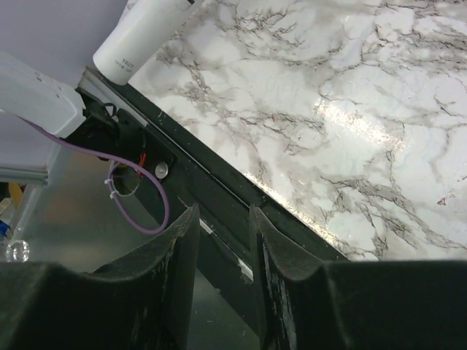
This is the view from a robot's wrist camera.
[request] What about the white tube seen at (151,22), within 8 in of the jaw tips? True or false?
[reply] False
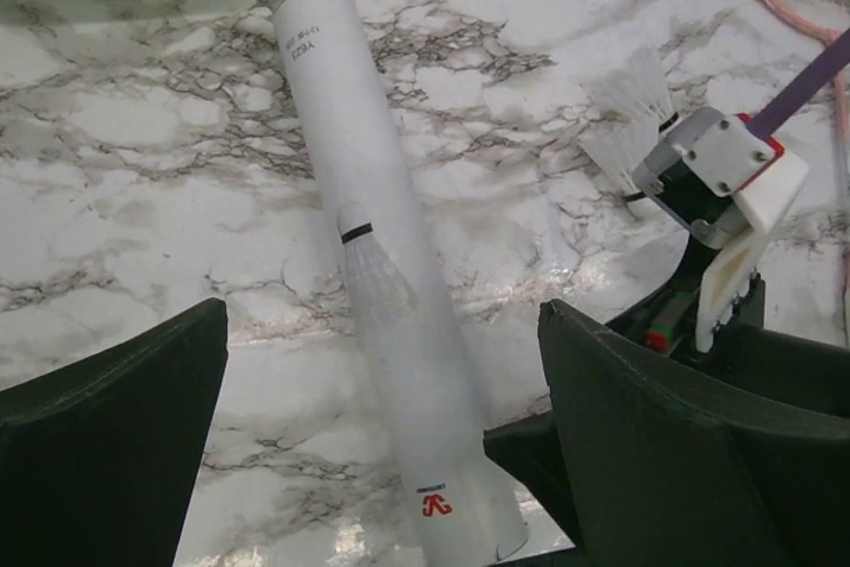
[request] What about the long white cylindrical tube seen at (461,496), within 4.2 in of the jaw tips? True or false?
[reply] False
